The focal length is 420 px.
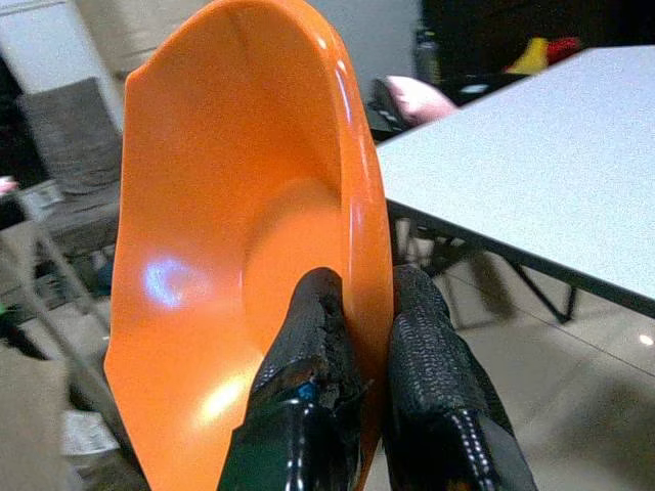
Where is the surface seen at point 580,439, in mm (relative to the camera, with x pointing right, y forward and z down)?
(517, 834, 404)

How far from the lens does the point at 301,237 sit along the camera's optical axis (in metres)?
0.153

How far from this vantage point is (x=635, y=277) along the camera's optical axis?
11.96 inches

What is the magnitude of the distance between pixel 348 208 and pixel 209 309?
5.52 inches

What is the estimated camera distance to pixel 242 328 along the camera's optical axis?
0.187m

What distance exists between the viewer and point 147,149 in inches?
7.15

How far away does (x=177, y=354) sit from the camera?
19.1 centimetres

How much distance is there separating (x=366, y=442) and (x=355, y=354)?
0.015m

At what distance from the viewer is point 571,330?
1035 millimetres

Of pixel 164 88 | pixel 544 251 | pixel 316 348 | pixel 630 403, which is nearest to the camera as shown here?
pixel 316 348

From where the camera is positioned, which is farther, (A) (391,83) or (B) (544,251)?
(A) (391,83)

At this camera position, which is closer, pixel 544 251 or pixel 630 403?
pixel 544 251

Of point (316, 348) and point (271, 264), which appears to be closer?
point (316, 348)

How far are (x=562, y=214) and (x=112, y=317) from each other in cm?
39.4

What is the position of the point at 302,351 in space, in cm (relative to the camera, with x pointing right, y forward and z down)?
(-0.4, 6.5, 1.7)

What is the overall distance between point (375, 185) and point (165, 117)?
0.420ft

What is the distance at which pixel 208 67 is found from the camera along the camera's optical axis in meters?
0.140

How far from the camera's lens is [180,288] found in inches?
7.90

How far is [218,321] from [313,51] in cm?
13.8

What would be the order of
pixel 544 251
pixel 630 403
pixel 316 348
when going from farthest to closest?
1. pixel 630 403
2. pixel 544 251
3. pixel 316 348

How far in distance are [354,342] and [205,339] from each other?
0.448ft

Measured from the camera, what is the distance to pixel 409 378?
6.1 cm

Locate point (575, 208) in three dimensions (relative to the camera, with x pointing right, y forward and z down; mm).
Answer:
(245, 403, -31)
